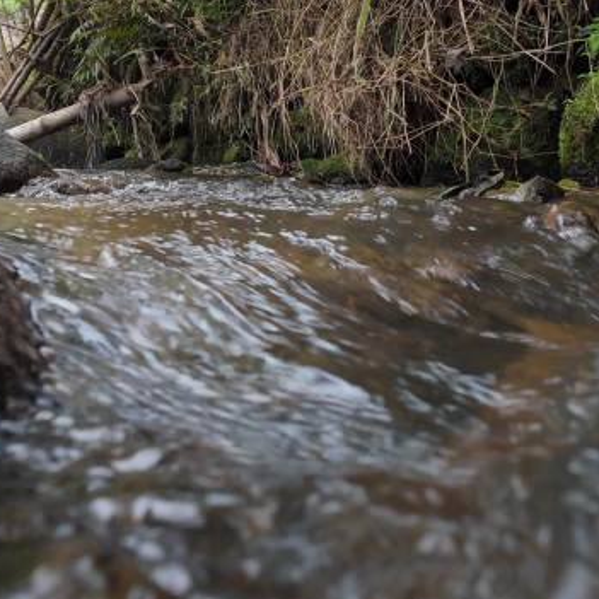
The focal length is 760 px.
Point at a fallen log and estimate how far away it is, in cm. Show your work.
Pixel: (74, 113)
Edges: (9, 135), (149, 82)
Span in the image = sqrt((149 - 9)**2 + (135 - 82)**2) = 150 px
Physical span ~ 65.5 cm
Depth = focal length * physical span / span in the image = 760 * 65.5 / 150 = 331.9 cm
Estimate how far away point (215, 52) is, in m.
3.168
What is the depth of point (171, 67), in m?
3.272
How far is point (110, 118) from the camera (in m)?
3.388
